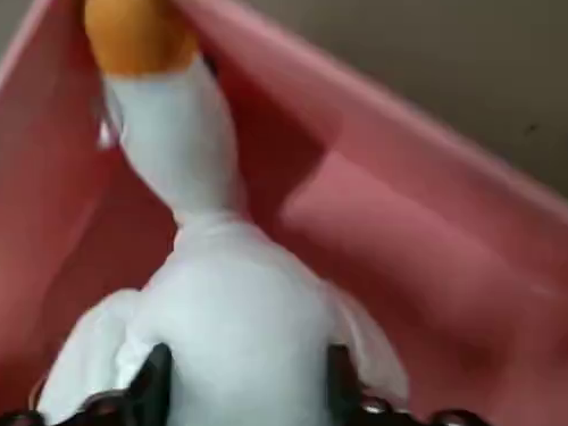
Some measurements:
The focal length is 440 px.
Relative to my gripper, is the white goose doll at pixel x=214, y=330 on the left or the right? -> left
